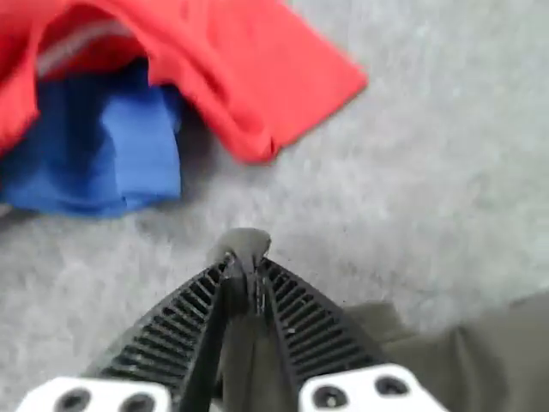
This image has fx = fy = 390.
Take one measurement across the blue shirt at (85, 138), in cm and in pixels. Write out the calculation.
Actual span ≈ 6.8 cm
Opposite edges: (23, 138), (176, 138)
Span in pixels = 176 - 23 = 153 px
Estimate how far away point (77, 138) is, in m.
0.196
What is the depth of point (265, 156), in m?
0.208
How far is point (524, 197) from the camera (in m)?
0.227
